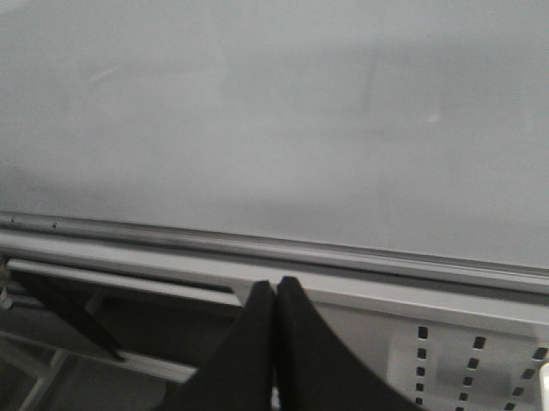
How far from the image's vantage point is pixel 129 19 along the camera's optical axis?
0.624 ft

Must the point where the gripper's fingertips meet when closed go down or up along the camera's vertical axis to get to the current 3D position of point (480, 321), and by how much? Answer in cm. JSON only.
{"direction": "down", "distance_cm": 5.3}

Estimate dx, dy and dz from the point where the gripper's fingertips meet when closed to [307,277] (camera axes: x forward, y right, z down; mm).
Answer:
(198, 21, 29)

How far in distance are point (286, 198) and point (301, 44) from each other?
0.101 metres

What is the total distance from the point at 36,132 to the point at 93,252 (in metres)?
0.137

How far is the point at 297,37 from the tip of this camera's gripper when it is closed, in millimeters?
115

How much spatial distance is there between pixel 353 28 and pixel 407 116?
0.155 feet

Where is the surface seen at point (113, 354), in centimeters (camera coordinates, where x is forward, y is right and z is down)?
(68.4, -26.5, 25.7)

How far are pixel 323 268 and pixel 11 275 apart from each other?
38.9cm

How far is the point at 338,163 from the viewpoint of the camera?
0.728ft

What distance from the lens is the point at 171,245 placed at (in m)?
0.333

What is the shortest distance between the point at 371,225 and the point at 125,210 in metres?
0.180

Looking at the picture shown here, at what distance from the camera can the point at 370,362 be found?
0.422 metres

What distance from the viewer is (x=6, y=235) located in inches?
16.38

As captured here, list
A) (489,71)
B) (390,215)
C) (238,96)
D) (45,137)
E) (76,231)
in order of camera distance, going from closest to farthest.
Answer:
(489,71)
(238,96)
(390,215)
(45,137)
(76,231)

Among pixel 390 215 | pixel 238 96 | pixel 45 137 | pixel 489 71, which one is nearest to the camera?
pixel 489 71

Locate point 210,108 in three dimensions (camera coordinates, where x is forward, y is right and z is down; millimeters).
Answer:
(218, -35, -46)

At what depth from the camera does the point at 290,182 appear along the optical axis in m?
0.244

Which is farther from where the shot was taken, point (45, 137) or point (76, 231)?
point (76, 231)

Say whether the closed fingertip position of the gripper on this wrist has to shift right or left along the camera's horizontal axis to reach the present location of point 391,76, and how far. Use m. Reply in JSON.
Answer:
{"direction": "right", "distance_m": 0.047}

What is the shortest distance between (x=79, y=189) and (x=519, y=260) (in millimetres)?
292

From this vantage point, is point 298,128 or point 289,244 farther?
point 289,244

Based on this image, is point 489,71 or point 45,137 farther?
point 45,137

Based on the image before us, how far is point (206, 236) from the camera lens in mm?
304

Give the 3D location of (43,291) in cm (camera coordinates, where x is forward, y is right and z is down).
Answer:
(52.9, -29.3, 11.9)

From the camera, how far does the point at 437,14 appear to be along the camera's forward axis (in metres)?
0.155

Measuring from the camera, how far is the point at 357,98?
0.189 m
